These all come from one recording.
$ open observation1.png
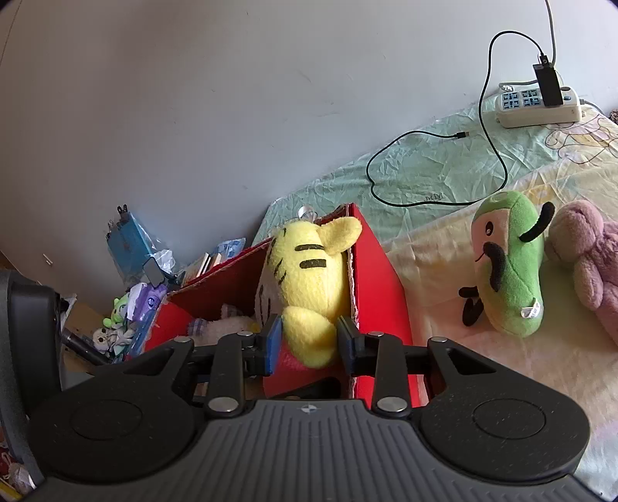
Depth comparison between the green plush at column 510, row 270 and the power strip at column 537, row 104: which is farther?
the power strip
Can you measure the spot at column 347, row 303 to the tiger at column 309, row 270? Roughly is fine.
They're about 3 centimeters apart.
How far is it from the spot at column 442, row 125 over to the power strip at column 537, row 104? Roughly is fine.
Close to 22 centimeters.
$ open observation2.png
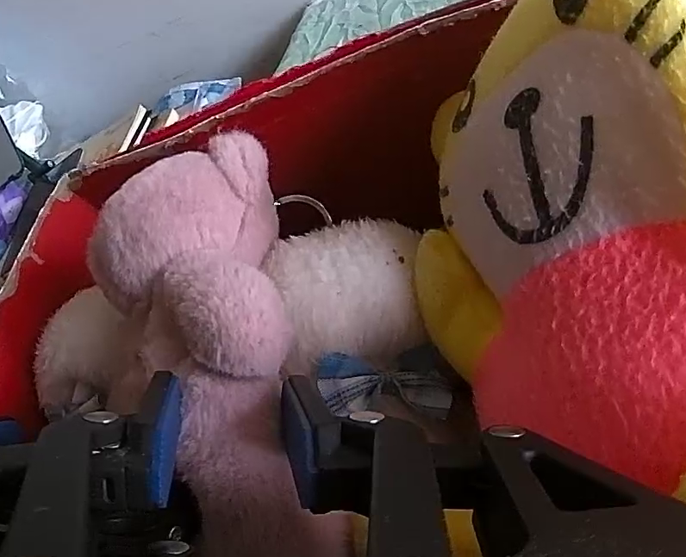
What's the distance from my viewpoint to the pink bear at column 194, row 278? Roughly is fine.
Estimated at 17 centimeters.
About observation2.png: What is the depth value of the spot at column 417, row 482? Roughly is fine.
Maybe 8 centimeters.
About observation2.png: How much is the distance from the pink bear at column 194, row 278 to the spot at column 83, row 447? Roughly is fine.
9 centimeters
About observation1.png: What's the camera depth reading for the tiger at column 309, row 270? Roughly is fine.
Close to 18 centimeters.
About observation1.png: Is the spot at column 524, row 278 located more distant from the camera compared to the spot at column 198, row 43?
Nope.
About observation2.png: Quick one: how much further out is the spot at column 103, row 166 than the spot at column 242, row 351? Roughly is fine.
By about 13 centimeters.
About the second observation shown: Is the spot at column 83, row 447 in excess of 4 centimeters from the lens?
Yep.
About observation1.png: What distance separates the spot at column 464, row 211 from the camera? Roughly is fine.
Roughly 33 centimeters.
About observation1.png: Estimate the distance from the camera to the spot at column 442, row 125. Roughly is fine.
Looks like 51 centimeters.
